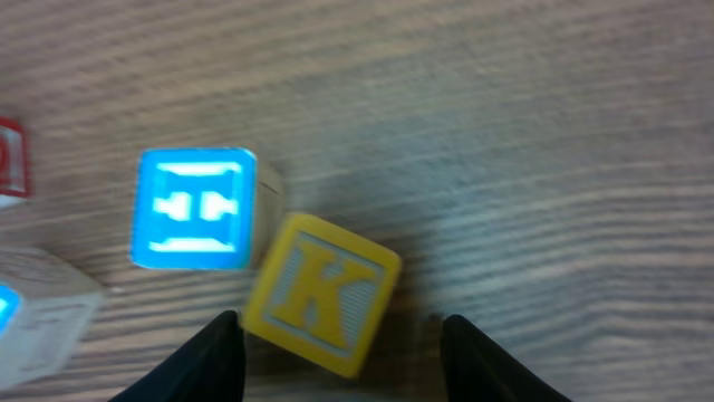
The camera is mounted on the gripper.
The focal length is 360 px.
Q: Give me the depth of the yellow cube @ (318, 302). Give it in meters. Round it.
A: 0.08 m from the camera.
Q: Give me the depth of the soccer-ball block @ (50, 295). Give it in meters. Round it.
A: 0.10 m from the camera.
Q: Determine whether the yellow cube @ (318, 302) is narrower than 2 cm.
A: No.
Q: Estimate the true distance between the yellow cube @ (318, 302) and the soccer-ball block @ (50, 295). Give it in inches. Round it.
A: Around 3 in, point to point.
